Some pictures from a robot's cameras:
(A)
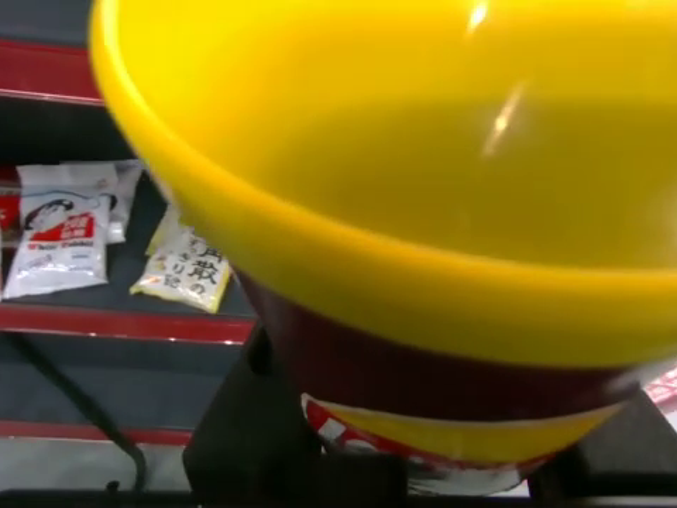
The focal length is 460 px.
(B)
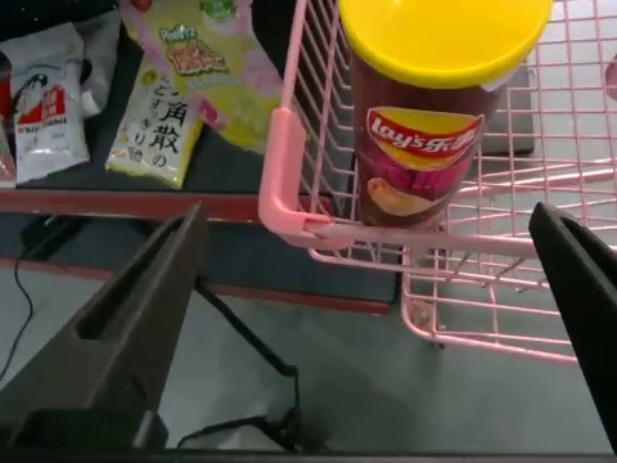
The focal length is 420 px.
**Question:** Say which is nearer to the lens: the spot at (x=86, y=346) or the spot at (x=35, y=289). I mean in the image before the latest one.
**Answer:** spot at (x=35, y=289)

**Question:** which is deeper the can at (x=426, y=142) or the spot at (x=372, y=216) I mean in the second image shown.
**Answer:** spot at (x=372, y=216)

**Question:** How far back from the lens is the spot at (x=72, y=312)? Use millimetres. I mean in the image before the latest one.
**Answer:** 715

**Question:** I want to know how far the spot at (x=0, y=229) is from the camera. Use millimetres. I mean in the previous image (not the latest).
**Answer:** 739

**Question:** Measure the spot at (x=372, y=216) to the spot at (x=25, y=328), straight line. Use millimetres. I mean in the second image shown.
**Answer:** 1326

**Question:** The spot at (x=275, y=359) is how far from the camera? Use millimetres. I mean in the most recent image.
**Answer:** 980

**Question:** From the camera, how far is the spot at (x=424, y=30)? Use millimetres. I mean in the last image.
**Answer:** 130

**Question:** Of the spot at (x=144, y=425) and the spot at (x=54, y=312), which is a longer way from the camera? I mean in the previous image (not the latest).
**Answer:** spot at (x=144, y=425)

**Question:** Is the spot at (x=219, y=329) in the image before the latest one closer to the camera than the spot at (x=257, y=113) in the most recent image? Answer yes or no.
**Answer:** no

